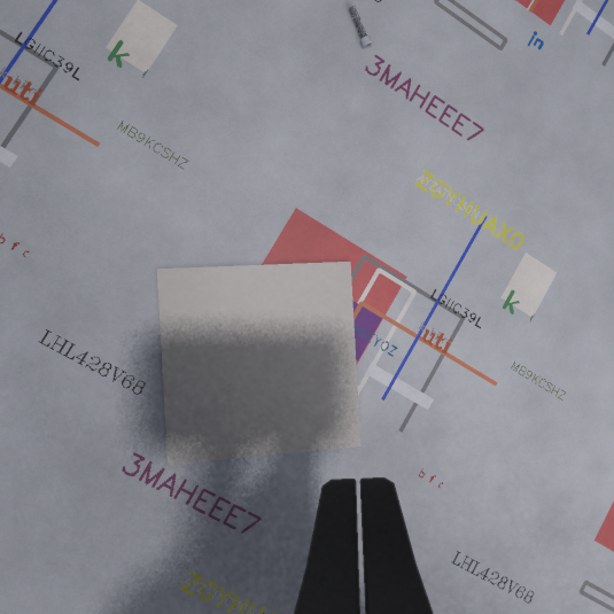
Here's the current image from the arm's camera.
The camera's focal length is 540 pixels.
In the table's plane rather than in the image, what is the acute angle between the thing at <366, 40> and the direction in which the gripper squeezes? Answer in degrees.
68°
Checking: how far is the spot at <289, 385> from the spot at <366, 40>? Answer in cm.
19.6 centimeters
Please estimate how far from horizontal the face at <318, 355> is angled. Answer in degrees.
0°
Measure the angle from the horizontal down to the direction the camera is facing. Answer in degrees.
85°
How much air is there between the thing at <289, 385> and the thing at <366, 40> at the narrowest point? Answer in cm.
12.1 centimeters
